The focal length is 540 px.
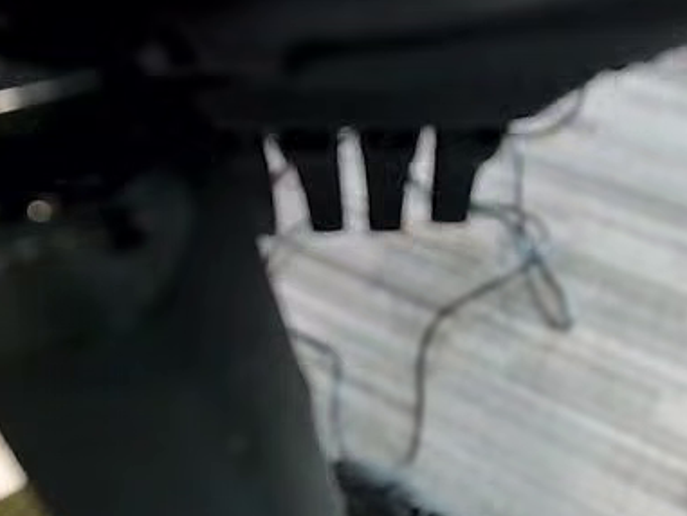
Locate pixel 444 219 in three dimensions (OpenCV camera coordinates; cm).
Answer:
(2.3, -0.9, 12.3)

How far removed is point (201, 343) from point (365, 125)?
0.039m

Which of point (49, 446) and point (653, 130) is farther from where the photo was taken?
point (653, 130)

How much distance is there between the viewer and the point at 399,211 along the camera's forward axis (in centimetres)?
12.2

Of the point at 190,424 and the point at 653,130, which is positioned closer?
the point at 190,424

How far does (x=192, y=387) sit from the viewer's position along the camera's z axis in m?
0.081

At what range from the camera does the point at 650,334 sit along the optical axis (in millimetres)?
522

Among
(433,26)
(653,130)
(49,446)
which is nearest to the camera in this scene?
(433,26)

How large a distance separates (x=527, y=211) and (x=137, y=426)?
57.0cm

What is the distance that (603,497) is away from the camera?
48.9 cm

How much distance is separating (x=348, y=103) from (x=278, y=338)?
0.045 m

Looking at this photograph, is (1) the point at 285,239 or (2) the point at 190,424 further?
(1) the point at 285,239

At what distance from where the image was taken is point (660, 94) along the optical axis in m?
0.601

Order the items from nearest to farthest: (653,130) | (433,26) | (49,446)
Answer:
(433,26) < (49,446) < (653,130)

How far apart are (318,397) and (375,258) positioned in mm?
164

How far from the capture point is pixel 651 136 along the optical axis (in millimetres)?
587

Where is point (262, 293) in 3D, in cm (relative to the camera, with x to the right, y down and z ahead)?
(-1.3, 0.6, 9.0)

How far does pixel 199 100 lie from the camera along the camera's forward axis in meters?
0.071

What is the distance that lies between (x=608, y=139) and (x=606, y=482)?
1.195ft

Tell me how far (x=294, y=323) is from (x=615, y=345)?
337 mm

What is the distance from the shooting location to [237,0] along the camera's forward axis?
5.4cm

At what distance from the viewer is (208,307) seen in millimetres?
80

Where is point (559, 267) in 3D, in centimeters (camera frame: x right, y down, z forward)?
(23.2, 1.0, 56.5)
